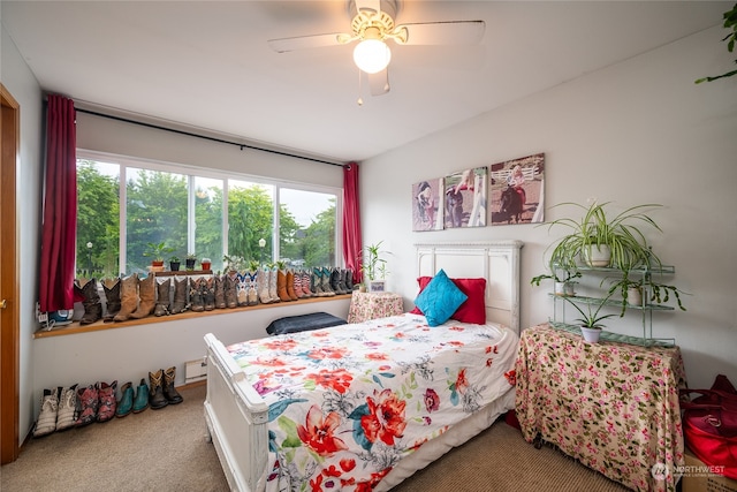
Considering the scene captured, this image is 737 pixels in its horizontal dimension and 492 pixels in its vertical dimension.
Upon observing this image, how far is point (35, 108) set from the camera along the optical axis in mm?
2197

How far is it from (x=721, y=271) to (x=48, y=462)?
4.17m

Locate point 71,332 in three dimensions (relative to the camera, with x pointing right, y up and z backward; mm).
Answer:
(-2382, -694, -2336)

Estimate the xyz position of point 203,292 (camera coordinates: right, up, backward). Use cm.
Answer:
(-173, -48, -305)

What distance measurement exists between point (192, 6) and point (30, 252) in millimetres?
2122

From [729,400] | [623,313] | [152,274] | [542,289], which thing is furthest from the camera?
[152,274]

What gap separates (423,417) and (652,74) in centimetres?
261

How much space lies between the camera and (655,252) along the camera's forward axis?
1871mm

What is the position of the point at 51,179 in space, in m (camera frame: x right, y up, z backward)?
(-2.54, 0.54, -2.33)

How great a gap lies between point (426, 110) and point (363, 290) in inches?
88.9

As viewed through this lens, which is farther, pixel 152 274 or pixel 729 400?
pixel 152 274

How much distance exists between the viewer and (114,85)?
7.52 ft

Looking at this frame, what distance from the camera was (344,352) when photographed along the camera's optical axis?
6.28ft

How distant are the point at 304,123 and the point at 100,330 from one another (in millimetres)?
2596

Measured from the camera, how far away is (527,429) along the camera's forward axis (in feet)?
6.49

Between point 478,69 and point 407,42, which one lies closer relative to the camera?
point 407,42

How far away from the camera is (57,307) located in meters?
2.35

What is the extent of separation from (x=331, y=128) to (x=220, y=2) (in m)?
1.64

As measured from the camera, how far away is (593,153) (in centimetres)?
213

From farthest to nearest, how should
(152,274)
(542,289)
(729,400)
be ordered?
(152,274) > (542,289) > (729,400)

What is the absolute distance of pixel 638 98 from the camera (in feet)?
6.37

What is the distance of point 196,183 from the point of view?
3.29 meters

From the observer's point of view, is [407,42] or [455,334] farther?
[455,334]
